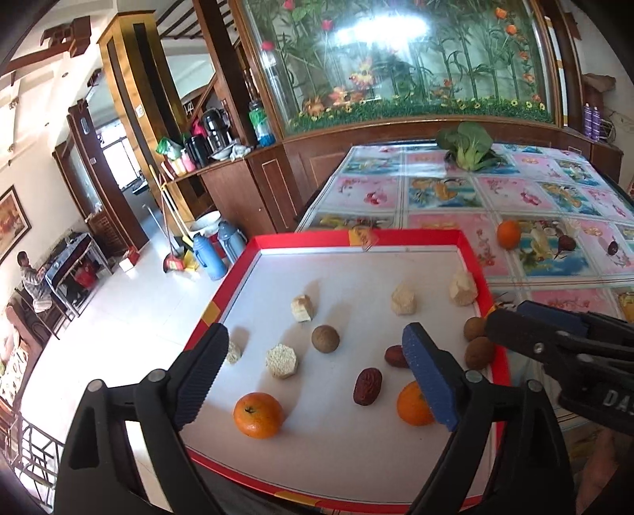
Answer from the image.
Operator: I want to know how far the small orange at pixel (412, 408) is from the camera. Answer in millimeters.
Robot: Roughly 118 millimeters
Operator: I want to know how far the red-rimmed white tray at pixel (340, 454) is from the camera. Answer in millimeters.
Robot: Roughly 123 millimeters
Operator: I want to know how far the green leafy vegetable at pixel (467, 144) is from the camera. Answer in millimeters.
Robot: Roughly 371 millimeters
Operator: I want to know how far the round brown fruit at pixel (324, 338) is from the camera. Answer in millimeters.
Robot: Roughly 180 millimeters
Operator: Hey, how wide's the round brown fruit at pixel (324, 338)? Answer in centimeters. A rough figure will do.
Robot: Roughly 2 centimeters
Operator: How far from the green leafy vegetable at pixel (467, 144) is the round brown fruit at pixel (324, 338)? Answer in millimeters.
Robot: Roughly 456 millimeters
